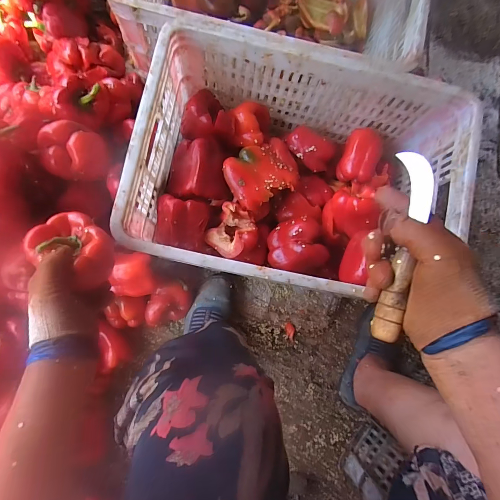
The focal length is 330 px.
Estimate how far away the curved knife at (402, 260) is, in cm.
30.6
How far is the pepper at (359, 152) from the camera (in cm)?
64.7
